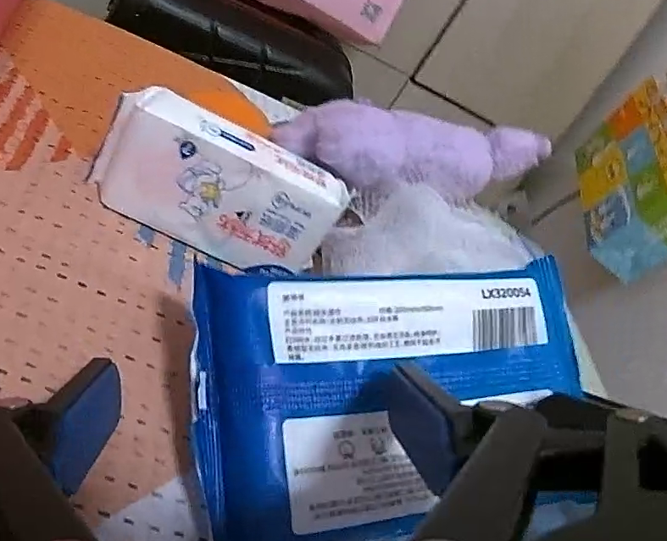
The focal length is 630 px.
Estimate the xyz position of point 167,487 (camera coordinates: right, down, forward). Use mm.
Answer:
(-41, 56, 151)

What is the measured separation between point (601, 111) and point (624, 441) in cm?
118.3

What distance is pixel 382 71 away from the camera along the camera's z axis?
1.06m

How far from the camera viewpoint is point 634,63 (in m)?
1.07

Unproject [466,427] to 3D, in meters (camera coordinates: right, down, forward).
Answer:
(0.025, 0.029, 0.113)

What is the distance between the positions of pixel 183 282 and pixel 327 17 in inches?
27.65

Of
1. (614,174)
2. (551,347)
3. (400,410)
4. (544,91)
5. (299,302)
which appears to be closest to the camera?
(400,410)

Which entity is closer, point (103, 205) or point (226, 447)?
point (226, 447)

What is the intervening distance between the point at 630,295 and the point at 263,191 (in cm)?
85.4

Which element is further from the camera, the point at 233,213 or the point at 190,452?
the point at 233,213

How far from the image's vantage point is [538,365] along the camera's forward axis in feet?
0.61

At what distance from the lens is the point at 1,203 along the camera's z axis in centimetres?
18.0

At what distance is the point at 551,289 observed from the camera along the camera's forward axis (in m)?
0.20

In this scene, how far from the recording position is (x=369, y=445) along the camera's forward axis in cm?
16.1

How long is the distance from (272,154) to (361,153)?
0.03 meters

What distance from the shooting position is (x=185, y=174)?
0.20 meters

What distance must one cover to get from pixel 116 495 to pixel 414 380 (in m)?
0.08

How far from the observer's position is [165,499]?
0.15 m

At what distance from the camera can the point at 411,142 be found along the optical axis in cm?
23.4

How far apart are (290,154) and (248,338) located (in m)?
0.08

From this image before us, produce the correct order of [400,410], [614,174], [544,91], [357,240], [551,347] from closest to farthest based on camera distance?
[400,410]
[551,347]
[357,240]
[614,174]
[544,91]

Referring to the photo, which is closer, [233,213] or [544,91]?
[233,213]

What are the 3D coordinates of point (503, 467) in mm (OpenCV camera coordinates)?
(23, 27, 81)
